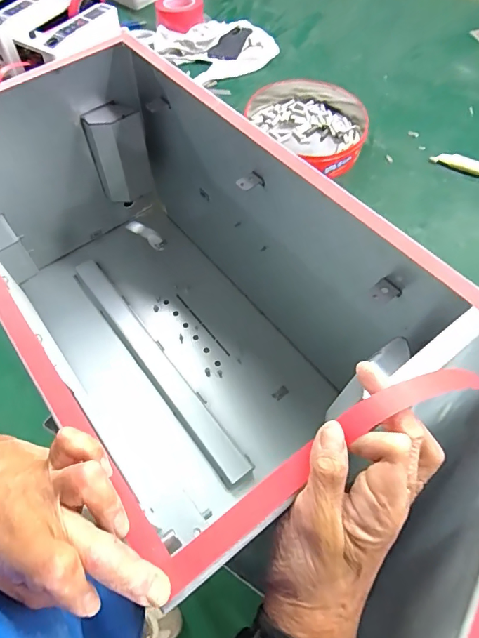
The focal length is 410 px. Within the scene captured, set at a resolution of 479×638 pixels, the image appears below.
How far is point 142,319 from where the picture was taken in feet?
2.122

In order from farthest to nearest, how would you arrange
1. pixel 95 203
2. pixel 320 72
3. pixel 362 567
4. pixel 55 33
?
pixel 320 72 → pixel 55 33 → pixel 95 203 → pixel 362 567

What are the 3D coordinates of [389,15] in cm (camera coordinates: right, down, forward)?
(38.1, -79.7, 108.4)

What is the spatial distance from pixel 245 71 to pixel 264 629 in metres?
1.068

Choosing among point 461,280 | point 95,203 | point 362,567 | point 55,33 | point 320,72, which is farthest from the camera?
point 320,72

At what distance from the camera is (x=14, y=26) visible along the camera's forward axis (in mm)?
808

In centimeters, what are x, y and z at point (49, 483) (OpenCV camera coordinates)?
(-10.8, 9.2, 22.3)

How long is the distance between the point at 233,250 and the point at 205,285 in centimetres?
7.6

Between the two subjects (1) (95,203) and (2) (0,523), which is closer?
(2) (0,523)

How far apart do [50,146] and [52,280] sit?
0.224 meters

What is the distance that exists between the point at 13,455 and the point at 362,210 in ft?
1.086

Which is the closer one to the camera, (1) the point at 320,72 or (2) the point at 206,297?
(2) the point at 206,297

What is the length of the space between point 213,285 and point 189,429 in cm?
24.7

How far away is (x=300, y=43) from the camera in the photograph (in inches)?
41.16

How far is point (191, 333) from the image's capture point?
25.16 inches

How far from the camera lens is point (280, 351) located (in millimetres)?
639

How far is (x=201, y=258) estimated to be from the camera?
722mm

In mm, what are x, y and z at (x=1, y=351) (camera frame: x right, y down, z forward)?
(-777, 100, 1246)

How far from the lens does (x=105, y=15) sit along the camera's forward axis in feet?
2.708

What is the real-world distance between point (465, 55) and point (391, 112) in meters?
0.305

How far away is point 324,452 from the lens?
0.815 ft

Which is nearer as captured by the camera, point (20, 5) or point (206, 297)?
point (206, 297)

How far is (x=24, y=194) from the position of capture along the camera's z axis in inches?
23.95
